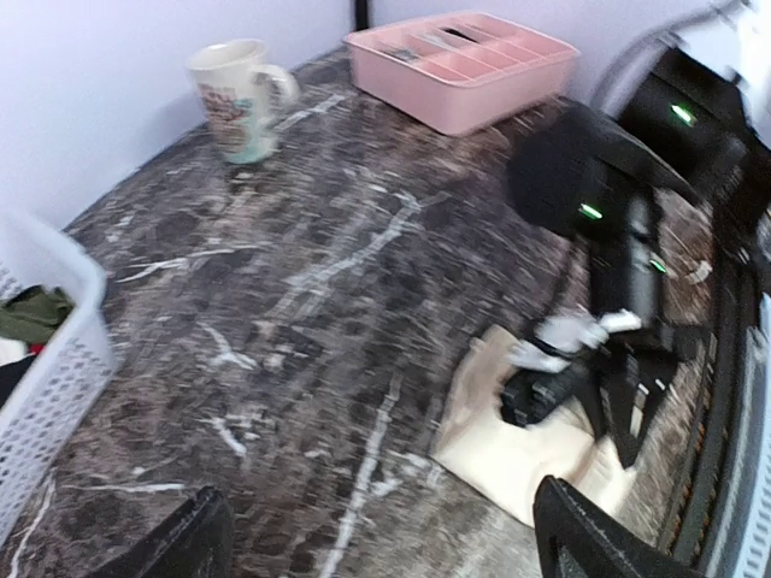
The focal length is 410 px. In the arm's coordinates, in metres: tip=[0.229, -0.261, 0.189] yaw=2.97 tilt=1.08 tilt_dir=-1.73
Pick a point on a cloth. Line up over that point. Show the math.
Cloth: at (33, 316)
Spot straight below the gripper: (387, 544)
Error right in the picture: about -0.325 m
Error up in the picture: about 0.148 m
Picture right, in the arm's axes = (cos(yaw), sin(yaw)) = (cos(2.97), sin(2.97)) = (-0.985, 0.171)
Picture up, in the arm's axes = (-sin(yaw), cos(yaw)) = (-0.171, -0.985)
Move = error right * picture right + error up * picture up = -0.325 * (-0.985, 0.171) + 0.148 * (-0.171, -0.985) = (0.295, -0.201) m
New position = tip + move = (0.229, -0.261) + (0.295, -0.201) = (0.524, -0.462) m
Distance to move = sqrt(0.295^2 + (-0.201)^2) = 0.357 m
Lined up already (within 0.02 m)? 0.357 >= 0.02, so no
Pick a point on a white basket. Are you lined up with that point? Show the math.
White basket: at (65, 379)
Spot straight below the gripper: (387, 544)
Error right in the picture: about -0.226 m
Error up in the picture: about 0.079 m
Picture right, in the arm's axes = (cos(yaw), sin(yaw)) = (cos(2.97), sin(2.97)) = (-0.985, 0.171)
Picture up, in the arm's axes = (-sin(yaw), cos(yaw)) = (-0.171, -0.985)
Move = error right * picture right + error up * picture up = -0.226 * (-0.985, 0.171) + 0.079 * (-0.171, -0.985) = (0.209, -0.116) m
New position = tip + move = (0.229, -0.261) + (0.209, -0.116) = (0.438, -0.377) m
Distance to move = sqrt(0.209^2 + (-0.116)^2) = 0.239 m
Lined up (within 0.02 m)? 0.239 >= 0.02, so no
